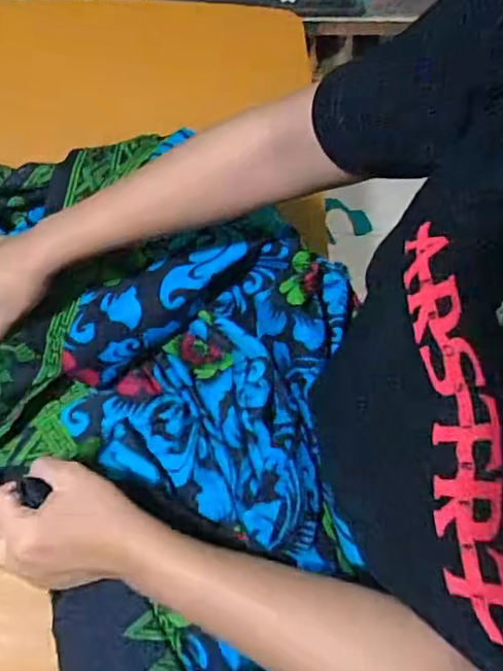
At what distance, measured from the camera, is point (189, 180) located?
421 mm

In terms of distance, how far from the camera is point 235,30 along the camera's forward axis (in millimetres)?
784

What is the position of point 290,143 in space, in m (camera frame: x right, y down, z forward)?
(0.024, -0.125, 0.384)

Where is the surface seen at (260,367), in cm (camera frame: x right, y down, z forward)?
(0.5, 2.2, 54.7)

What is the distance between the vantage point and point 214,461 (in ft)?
1.83

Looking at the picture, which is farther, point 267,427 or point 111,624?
point 267,427

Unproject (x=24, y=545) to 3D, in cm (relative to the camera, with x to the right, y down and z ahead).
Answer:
(-14.5, 12.8, 40.2)

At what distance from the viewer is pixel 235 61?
831 millimetres

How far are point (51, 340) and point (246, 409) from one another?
182 mm

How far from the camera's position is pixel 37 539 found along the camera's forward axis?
0.41 meters

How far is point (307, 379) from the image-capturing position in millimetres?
535

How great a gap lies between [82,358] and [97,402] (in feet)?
0.21

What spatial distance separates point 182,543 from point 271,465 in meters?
0.13

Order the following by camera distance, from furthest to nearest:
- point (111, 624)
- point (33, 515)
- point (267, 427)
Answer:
point (267, 427), point (111, 624), point (33, 515)

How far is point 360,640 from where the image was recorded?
0.39 metres

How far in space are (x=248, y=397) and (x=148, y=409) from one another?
10.5 centimetres

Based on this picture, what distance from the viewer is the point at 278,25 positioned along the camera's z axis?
787mm

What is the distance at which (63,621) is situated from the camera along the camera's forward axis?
1.503 feet

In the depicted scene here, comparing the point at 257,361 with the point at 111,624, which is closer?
the point at 111,624

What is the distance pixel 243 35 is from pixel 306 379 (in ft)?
1.71

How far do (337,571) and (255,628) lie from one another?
132mm

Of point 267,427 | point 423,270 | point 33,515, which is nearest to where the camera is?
point 423,270
